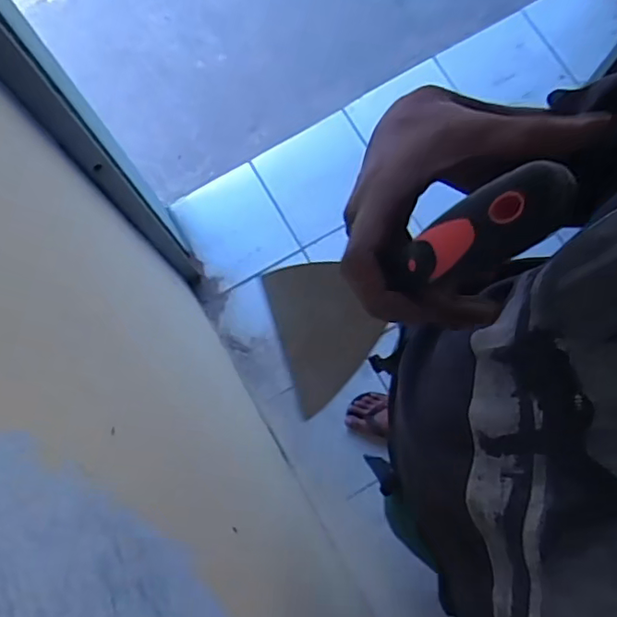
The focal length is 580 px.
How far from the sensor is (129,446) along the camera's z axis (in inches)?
52.04

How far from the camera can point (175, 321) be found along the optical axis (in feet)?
4.626

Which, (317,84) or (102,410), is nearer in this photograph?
(102,410)

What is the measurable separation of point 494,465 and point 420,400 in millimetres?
98

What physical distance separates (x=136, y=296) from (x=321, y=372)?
1.037 m

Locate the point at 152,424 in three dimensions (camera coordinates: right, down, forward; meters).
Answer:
(-0.362, 0.269, 1.358)

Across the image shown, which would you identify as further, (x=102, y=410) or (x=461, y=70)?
(x=461, y=70)

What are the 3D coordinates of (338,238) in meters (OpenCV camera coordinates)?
(0.081, -0.189, 1.569)

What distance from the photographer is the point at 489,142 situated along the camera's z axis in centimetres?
28.7

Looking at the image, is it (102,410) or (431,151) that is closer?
(431,151)

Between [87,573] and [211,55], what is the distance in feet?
6.013

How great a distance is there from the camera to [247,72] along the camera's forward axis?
72.89 inches

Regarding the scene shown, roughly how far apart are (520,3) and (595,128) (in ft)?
6.762

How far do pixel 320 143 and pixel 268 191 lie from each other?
0.201 m

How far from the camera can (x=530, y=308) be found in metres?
0.327

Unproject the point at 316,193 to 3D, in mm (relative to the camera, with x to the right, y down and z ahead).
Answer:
(21, -313, 1582)

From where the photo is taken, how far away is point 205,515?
1347 millimetres

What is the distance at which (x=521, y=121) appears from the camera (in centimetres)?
27.8

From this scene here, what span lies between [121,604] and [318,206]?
137.0 centimetres

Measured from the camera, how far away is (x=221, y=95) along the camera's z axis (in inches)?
70.97

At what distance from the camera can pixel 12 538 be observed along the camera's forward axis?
217 millimetres

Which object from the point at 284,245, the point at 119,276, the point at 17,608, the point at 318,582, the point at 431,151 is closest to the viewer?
the point at 17,608

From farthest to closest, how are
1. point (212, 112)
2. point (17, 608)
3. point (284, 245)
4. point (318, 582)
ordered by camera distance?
point (212, 112), point (284, 245), point (318, 582), point (17, 608)
